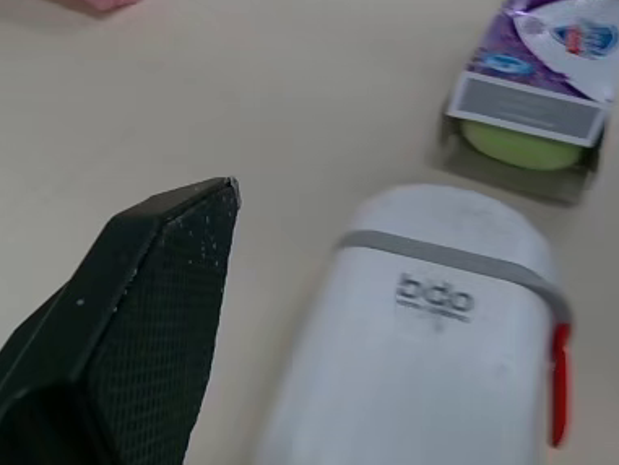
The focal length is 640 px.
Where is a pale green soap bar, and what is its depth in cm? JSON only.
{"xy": [525, 142], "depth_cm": 25.0}
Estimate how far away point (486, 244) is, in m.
0.186
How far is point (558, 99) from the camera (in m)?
0.254
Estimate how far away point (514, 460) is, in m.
0.145
